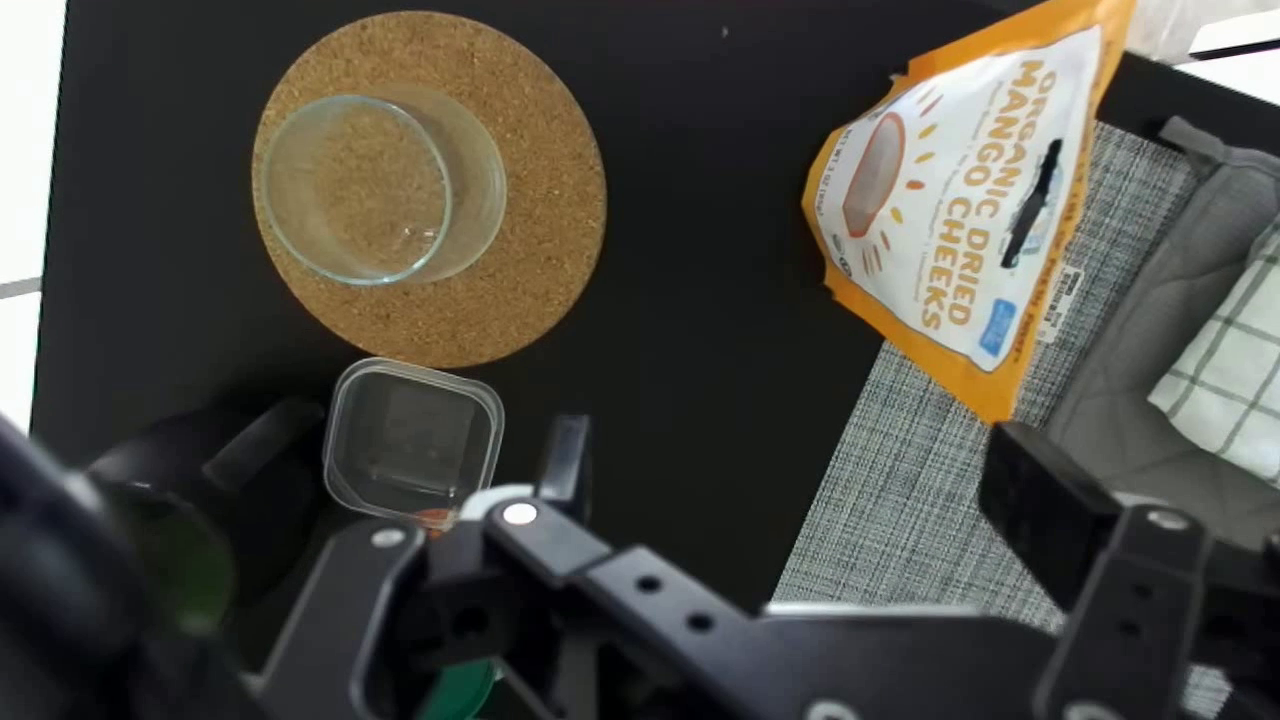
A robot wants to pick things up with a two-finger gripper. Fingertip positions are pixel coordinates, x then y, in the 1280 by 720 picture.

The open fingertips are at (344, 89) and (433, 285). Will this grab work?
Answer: Yes

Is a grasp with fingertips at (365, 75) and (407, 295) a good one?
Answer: Yes

